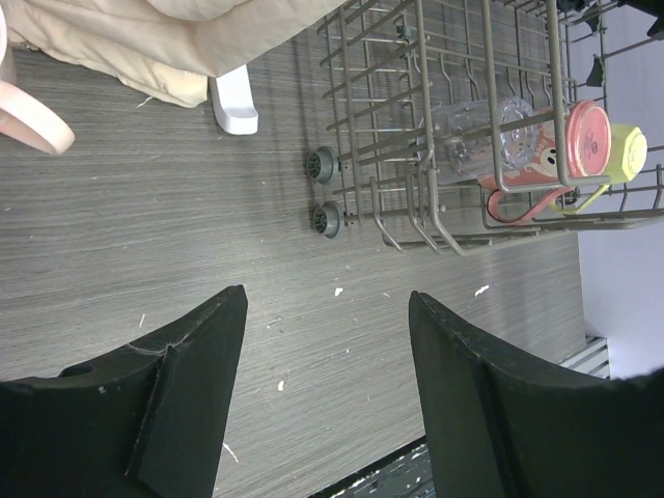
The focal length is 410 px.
Estimate the real-world distance between the spot at pixel <601, 238> and the spot at pixel <483, 66>.
=> Around 40.2cm.
I'd like the distance from the camera to the spot at pixel <642, 178>.
=> Around 66.3cm.
What depth does the camera see the spot at pixel <617, 227> at?
=> Around 33.3cm.
